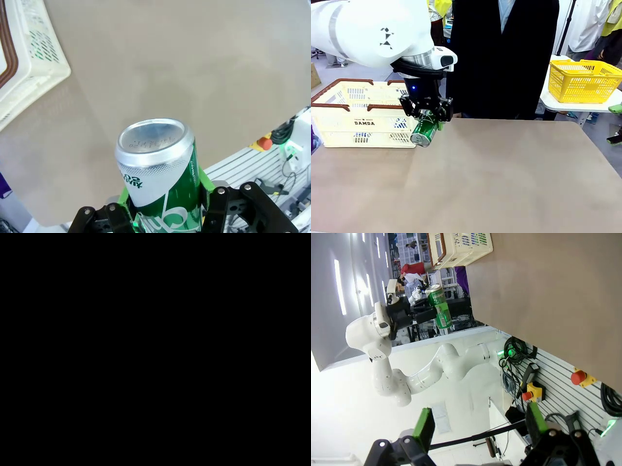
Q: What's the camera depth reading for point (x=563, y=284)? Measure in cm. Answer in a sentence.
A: The picture puts point (x=563, y=284) at a depth of 36.0 cm.
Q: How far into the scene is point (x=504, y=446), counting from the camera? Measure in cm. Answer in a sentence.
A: Relative to the camera, point (x=504, y=446) sits at a depth of 110.5 cm.
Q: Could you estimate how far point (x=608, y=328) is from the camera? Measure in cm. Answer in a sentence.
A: Along the camera's viewing axis, point (x=608, y=328) is 26.6 cm out.
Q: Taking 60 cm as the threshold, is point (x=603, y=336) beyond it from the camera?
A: no
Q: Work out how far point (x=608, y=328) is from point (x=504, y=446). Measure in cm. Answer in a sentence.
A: The straight-line distance between point (x=608, y=328) and point (x=504, y=446) is 108.8 cm.
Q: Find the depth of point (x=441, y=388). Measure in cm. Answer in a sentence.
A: In camera coordinates, point (x=441, y=388) has a depth of 124.0 cm.
